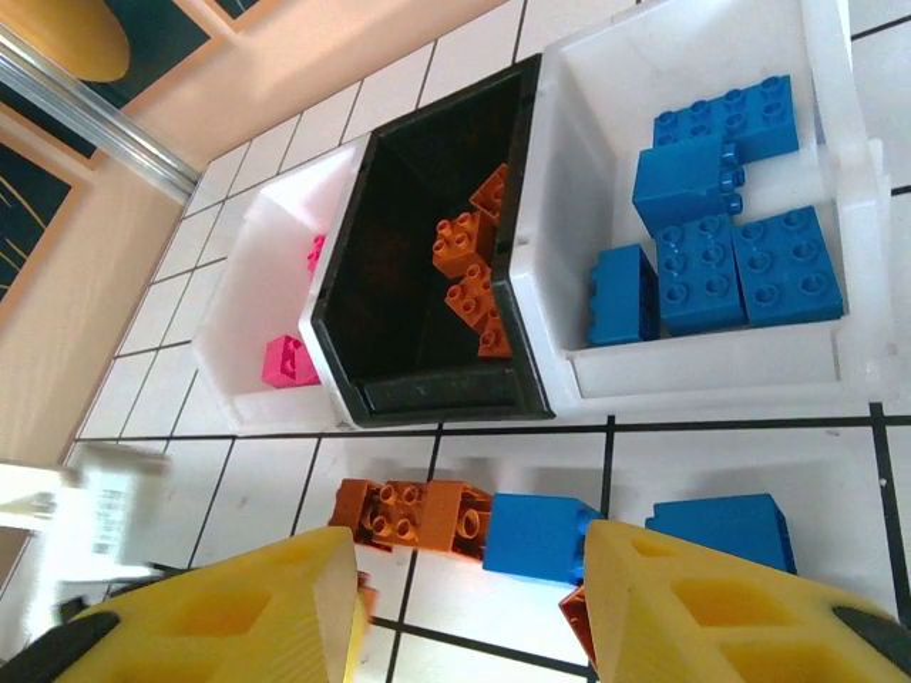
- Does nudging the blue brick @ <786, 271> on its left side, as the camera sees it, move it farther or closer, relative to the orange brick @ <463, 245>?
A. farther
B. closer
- A. farther
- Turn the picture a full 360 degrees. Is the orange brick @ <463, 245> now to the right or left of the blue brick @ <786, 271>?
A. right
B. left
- B. left
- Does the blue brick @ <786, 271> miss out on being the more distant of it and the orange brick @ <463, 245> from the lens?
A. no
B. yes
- B. yes
